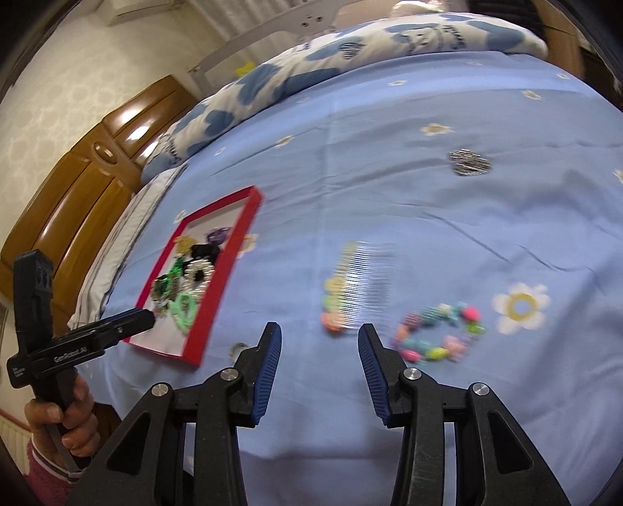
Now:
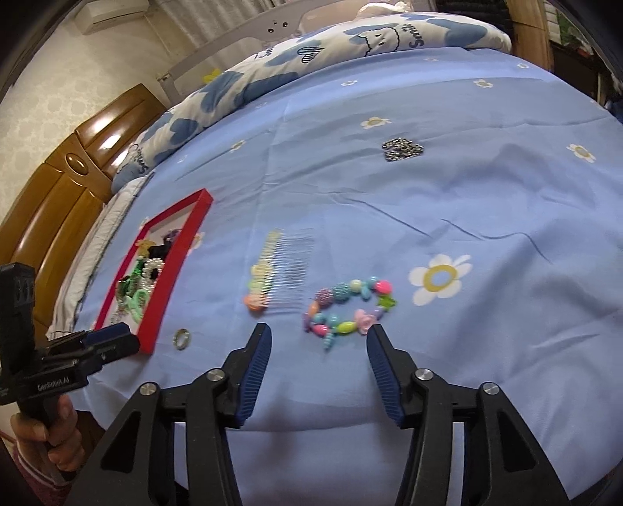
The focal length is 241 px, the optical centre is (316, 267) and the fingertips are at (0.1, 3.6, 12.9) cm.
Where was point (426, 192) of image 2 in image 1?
[500, 214]
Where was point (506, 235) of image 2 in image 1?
[575, 268]
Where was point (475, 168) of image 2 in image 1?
[542, 192]
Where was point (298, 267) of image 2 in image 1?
[381, 286]
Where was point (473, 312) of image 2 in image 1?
[550, 343]
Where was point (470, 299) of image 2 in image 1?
[550, 332]
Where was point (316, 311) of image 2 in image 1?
[405, 336]
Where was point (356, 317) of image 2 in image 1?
[446, 344]
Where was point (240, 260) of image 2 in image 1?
[307, 271]
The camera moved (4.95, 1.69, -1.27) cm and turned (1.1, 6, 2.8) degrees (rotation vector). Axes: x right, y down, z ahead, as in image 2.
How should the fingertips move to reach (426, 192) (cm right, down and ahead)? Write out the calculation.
Same point in image 1: (500, 214)
Lens distortion: too large to triangulate
Depth by eye: about 20.6 cm
Right of the camera: about 10.6 cm
Down from the camera: about -7.2 cm
From the fingertips = (right, down, depth) - fingertips = (10.6, -7.2, 20.6) - (0.1, 3.6, 12.9) = (10.5, -10.8, 7.7) cm
If I closed now, would that point be between the fingertips? no
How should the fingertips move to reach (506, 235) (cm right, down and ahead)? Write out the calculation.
Same point in image 1: (575, 268)
Lens distortion: too large to triangulate
Depth by eye: about 14.0 cm
Right of the camera: about 14.5 cm
Down from the camera: about -2.4 cm
From the fingertips = (right, down, depth) - fingertips = (14.5, -2.4, 14.0) - (0.1, 3.6, 12.9) = (14.4, -6.0, 1.1) cm
If I closed now, would that point be between the fingertips? no
